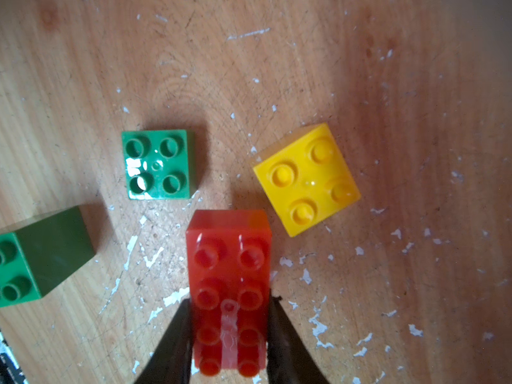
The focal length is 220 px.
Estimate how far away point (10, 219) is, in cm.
13.3
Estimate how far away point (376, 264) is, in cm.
12.9
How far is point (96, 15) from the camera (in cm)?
11.1
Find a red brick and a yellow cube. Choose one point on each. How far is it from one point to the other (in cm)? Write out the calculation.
Red brick: at (228, 266), depth ≈ 7.9 cm
Yellow cube: at (306, 179), depth ≈ 8.7 cm
Difference in the image plane ≈ 4.3 cm
Depth difference = 8.7 − 7.9 = 0.8 cm
Total distance = √(difference in the image plane² + depth difference²) = √(4.3² + 0.8²) = 4.4 cm
